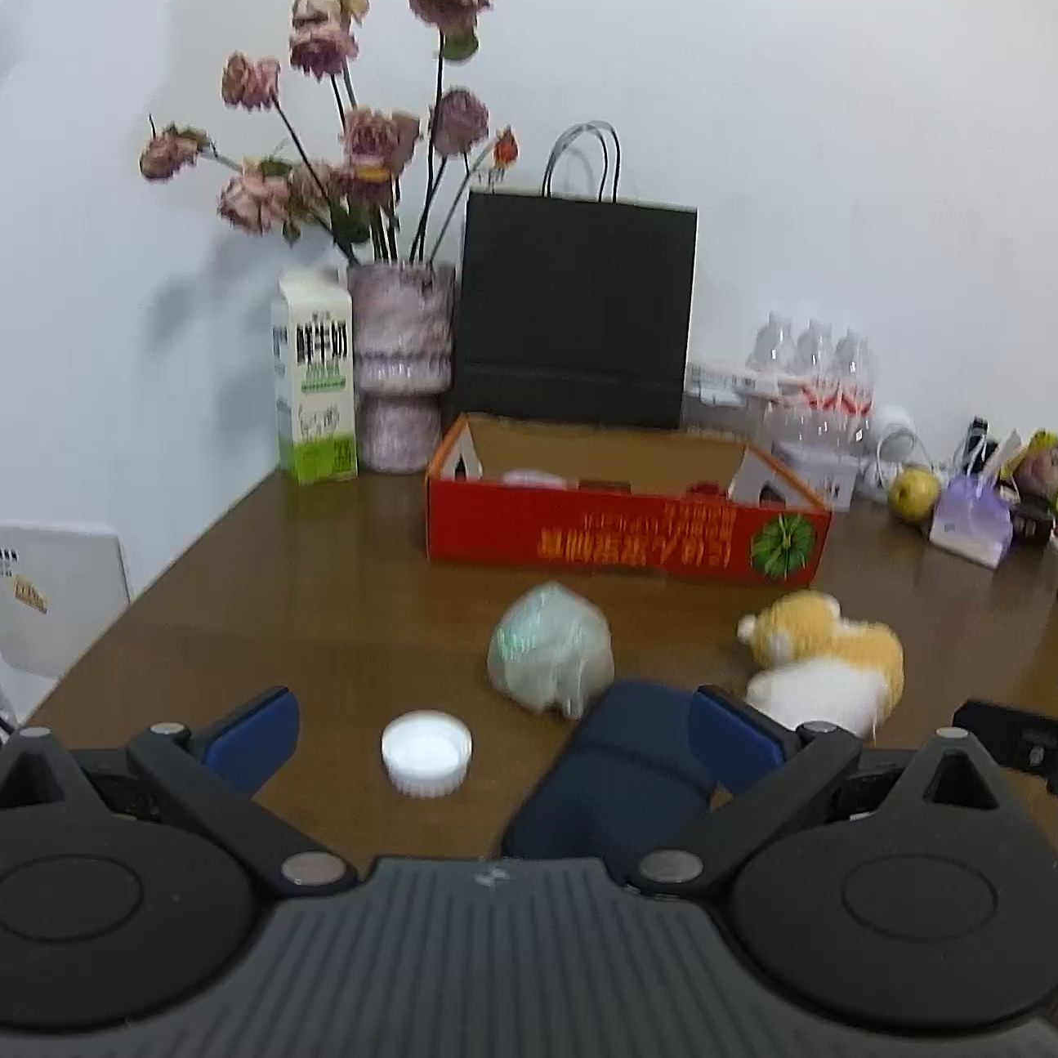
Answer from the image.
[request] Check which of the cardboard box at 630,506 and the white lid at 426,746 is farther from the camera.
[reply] the cardboard box
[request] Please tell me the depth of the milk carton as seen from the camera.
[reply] approx. 59.2 cm
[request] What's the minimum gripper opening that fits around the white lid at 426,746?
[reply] approx. 4.1 cm
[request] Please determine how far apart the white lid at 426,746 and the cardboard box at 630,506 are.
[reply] approx. 26.0 cm
